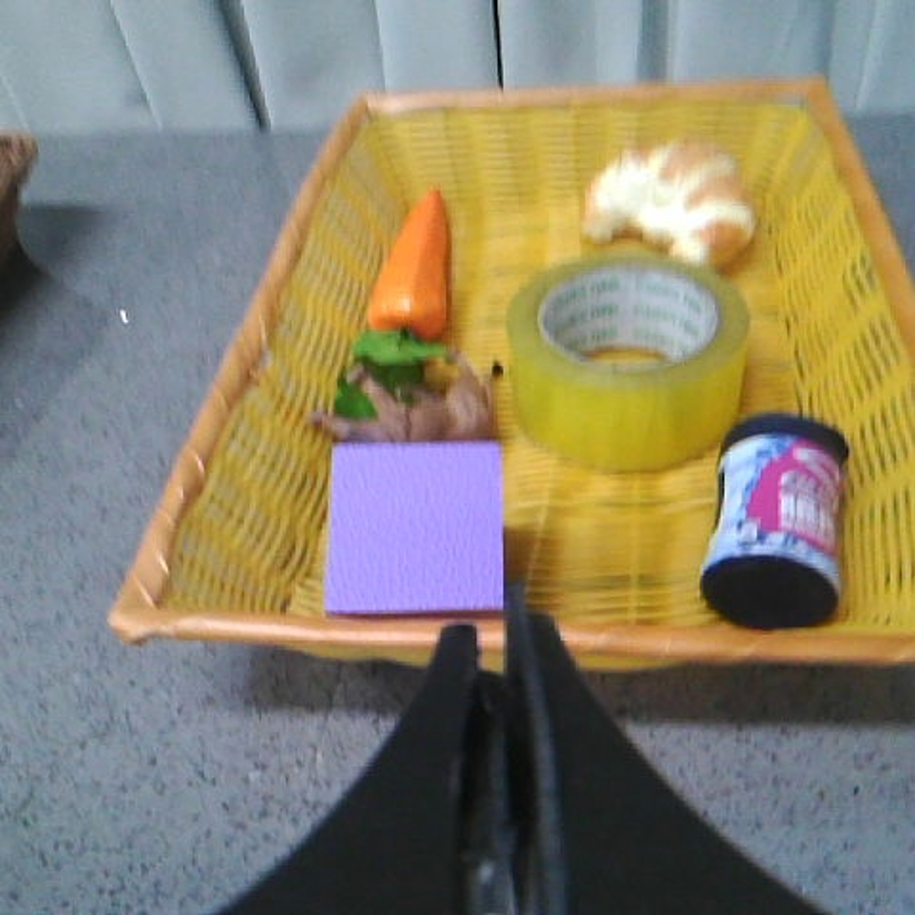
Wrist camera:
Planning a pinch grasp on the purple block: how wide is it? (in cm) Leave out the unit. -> 5.8
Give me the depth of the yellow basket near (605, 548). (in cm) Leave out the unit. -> 39.1
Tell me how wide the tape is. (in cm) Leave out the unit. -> 10.0
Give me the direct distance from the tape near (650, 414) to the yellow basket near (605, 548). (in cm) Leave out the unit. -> 6.0
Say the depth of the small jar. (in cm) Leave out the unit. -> 32.7
